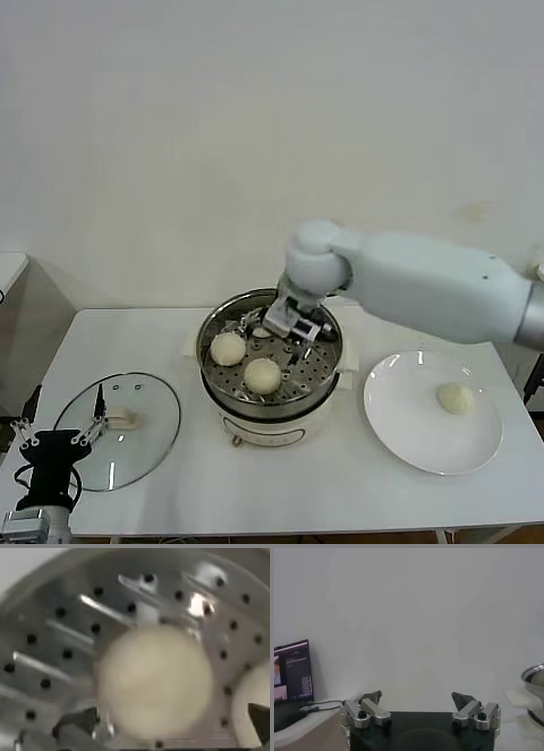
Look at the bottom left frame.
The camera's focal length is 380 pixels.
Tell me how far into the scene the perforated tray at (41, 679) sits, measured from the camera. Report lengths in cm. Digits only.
24.9
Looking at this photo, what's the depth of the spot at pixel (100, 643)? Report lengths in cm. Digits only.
25.4
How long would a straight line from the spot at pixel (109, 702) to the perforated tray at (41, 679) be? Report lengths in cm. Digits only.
4.8
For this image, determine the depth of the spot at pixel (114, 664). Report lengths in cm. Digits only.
23.3
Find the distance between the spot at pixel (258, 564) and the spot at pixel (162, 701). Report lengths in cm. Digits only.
11.8
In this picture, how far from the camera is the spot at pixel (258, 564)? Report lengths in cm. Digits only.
25.7
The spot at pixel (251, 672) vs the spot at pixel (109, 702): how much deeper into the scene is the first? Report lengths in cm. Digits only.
4.0
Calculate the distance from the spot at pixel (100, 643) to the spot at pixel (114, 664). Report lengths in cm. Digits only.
2.7
